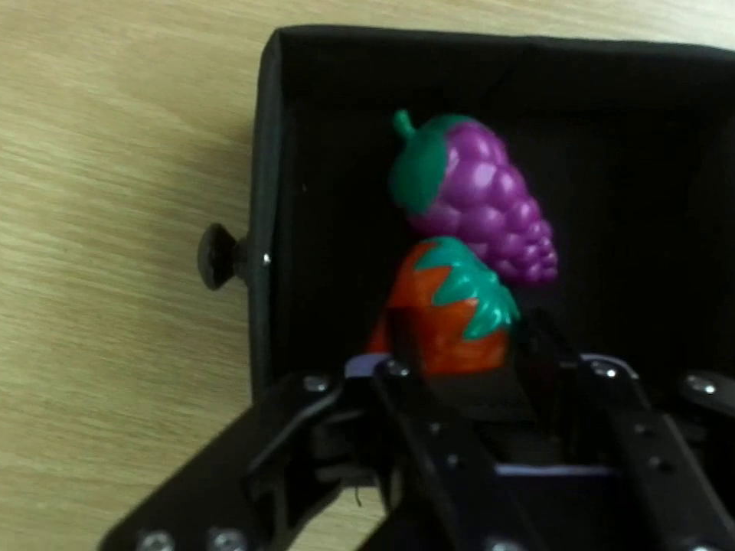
range to the surface at x=171, y=123: 231 mm
range the dark knob at x=217, y=255 to the surface at x=315, y=71: 72 mm
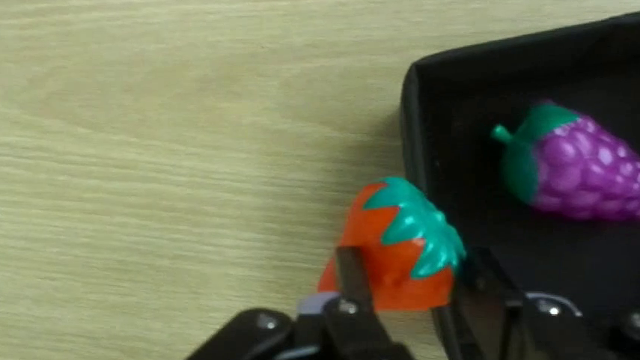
range to the strawberry at x=400, y=244: 160 mm
range the surface at x=278, y=75 to the surface at x=406, y=278: 179 mm
